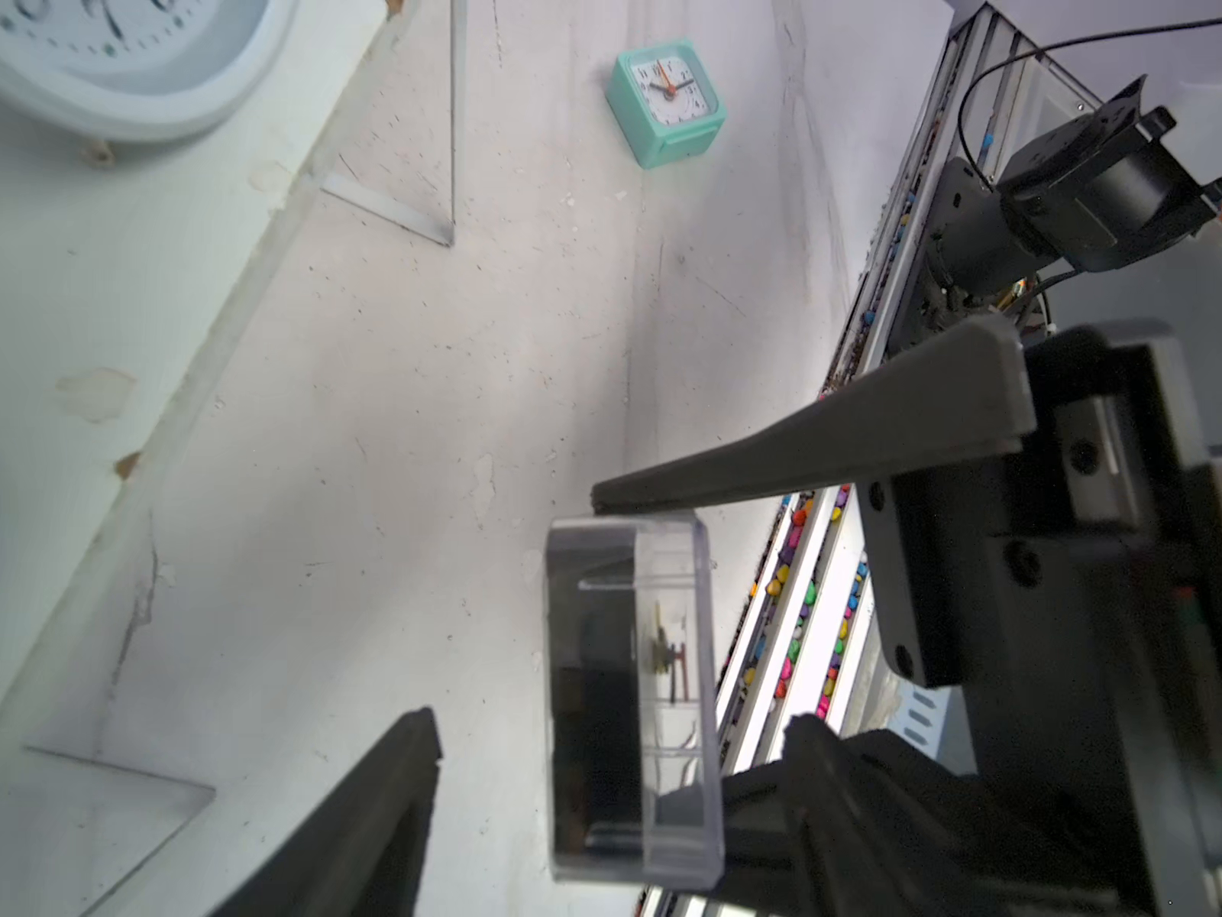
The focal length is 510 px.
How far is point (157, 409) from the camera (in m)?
0.11
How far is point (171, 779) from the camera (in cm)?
22.0
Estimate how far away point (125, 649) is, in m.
0.22
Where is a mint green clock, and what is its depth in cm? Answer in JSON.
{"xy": [667, 106], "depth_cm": 34.1}
